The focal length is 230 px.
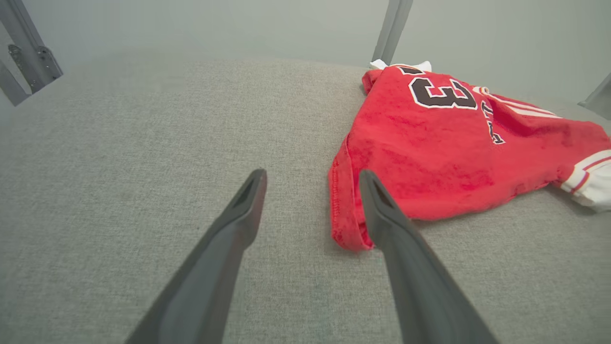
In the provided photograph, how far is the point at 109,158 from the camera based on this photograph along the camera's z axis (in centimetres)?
18.5

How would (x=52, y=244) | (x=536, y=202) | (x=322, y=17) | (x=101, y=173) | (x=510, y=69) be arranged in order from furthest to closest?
(x=510, y=69)
(x=322, y=17)
(x=536, y=202)
(x=101, y=173)
(x=52, y=244)

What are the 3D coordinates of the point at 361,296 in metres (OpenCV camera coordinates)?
(0.035, 0.082, 0.145)

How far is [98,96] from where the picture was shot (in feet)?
0.80

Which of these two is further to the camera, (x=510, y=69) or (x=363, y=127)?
(x=510, y=69)

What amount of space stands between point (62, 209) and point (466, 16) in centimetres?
93.1

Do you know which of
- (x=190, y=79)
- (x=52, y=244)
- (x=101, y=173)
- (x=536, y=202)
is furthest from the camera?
(x=190, y=79)

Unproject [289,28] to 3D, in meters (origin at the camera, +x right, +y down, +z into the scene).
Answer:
(-0.045, -0.373, 0.630)

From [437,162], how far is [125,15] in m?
0.76

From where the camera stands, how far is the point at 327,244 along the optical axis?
0.16 metres

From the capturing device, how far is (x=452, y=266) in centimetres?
16.4

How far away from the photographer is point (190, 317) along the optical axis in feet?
0.18

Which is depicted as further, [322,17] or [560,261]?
[322,17]

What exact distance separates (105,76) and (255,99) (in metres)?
0.19

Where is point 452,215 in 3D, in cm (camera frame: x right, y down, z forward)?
(11.2, 3.8, 17.7)

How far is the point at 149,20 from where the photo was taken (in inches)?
22.56

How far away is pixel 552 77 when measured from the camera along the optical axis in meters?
0.88

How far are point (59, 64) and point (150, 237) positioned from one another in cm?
82.1

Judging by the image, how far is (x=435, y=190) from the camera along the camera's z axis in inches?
7.40

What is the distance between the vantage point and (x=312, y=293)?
0.14 meters

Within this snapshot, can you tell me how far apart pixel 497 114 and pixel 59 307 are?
43.6 cm

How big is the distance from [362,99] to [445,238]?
19.3 centimetres
